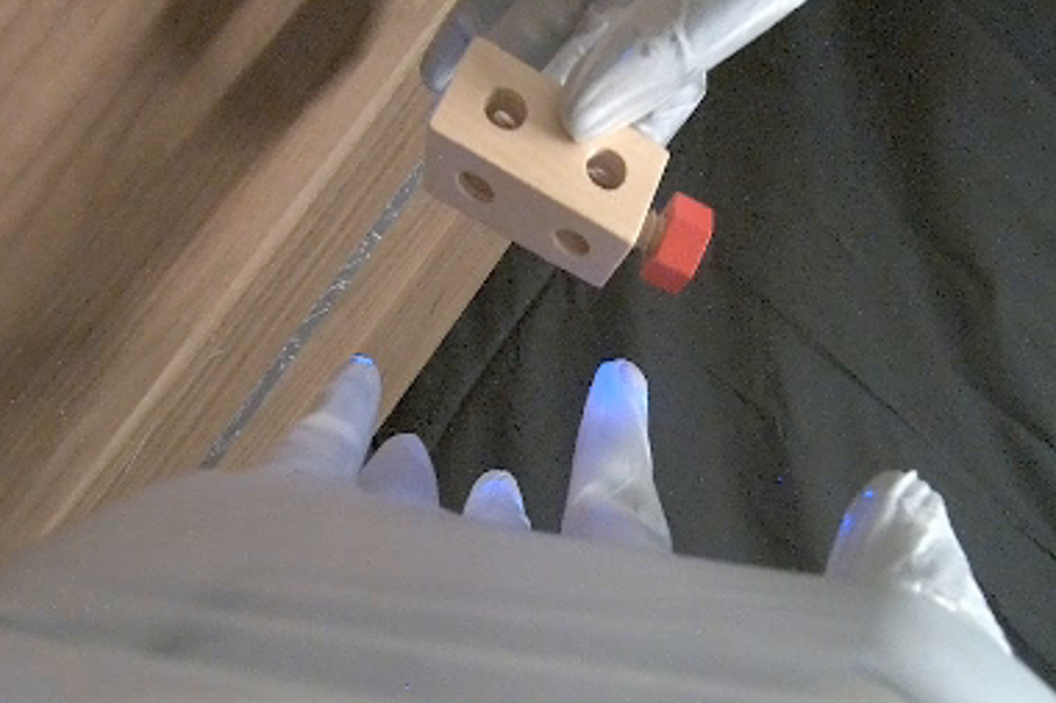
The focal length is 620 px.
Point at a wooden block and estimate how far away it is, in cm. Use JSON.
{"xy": [559, 193], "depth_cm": 16.6}
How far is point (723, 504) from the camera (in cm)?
63.6
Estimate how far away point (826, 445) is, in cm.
64.6
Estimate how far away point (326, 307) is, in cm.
37.4
